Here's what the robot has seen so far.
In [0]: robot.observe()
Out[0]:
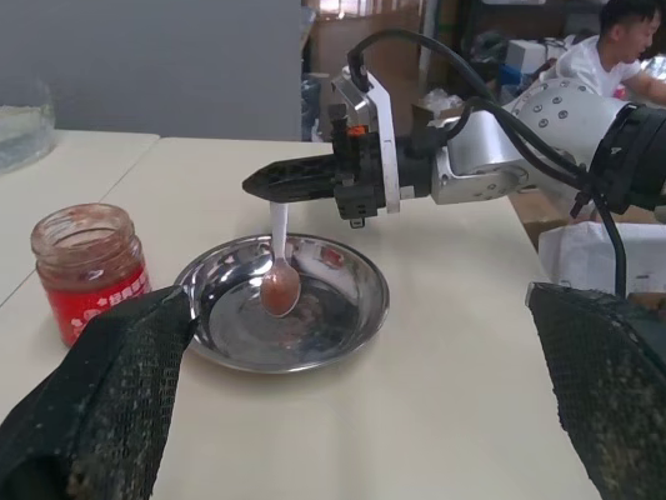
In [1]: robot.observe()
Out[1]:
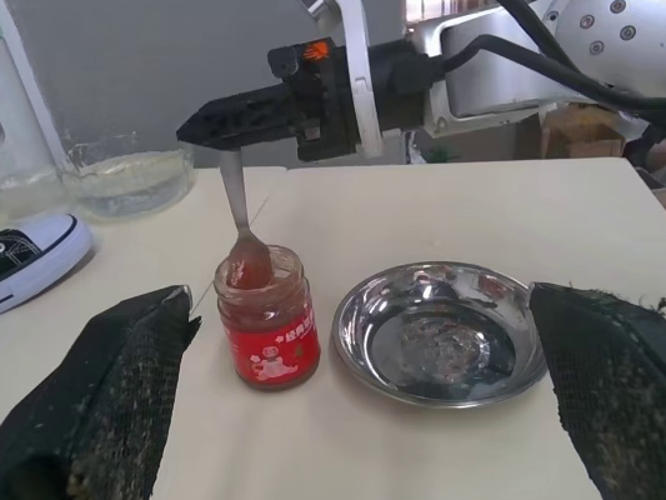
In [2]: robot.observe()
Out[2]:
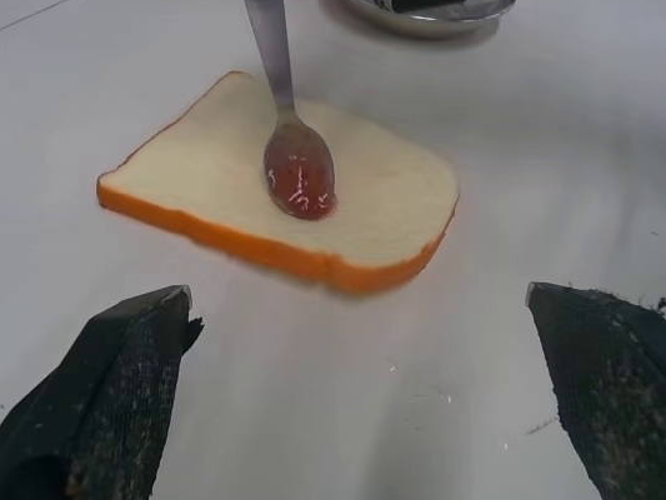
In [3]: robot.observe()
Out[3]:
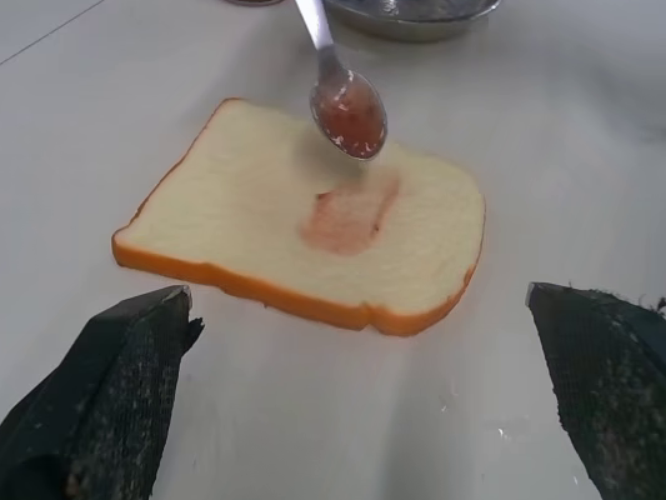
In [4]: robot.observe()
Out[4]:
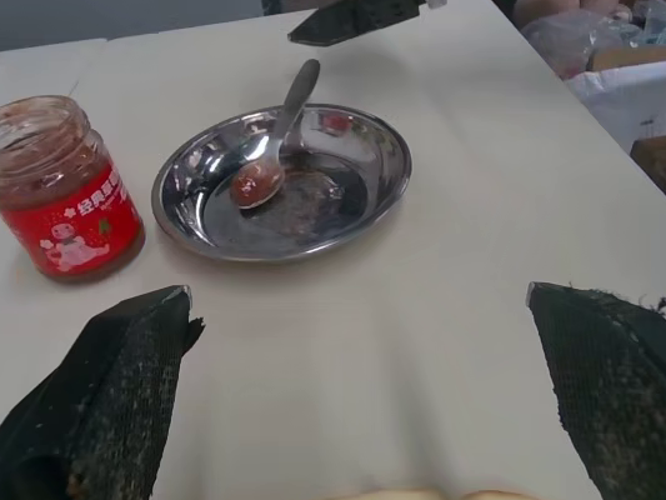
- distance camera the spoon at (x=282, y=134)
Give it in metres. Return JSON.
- {"result_m": 0.313}
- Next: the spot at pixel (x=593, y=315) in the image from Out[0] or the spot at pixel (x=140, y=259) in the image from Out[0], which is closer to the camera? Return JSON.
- {"result": "spot at pixel (x=593, y=315) in the image from Out[0]"}
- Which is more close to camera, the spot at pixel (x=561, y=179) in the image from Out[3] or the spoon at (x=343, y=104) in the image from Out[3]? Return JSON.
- {"result": "spoon at (x=343, y=104) in the image from Out[3]"}
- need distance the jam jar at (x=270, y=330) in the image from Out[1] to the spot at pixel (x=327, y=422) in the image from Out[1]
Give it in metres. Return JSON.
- {"result_m": 0.065}
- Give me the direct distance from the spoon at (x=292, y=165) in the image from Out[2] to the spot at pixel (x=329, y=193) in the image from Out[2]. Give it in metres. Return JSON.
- {"result_m": 0.019}
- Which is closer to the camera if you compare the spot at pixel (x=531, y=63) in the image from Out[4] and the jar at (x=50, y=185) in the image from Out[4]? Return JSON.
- {"result": "jar at (x=50, y=185) in the image from Out[4]"}
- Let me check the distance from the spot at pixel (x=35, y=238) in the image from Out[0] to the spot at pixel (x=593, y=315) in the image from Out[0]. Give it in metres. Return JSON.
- {"result_m": 0.281}
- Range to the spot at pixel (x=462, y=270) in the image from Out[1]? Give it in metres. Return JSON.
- {"result_m": 0.367}
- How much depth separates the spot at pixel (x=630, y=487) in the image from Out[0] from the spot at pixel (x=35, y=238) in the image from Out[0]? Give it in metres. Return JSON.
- {"result_m": 0.197}
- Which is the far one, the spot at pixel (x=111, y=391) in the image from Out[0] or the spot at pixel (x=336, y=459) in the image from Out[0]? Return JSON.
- {"result": "spot at pixel (x=336, y=459) in the image from Out[0]"}
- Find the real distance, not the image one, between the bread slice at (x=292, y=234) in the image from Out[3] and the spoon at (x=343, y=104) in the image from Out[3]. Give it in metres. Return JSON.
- {"result_m": 0.058}
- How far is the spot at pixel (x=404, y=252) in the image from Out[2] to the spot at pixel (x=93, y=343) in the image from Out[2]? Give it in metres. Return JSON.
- {"result_m": 0.145}
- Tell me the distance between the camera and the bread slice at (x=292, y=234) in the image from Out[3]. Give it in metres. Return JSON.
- {"result_m": 0.202}
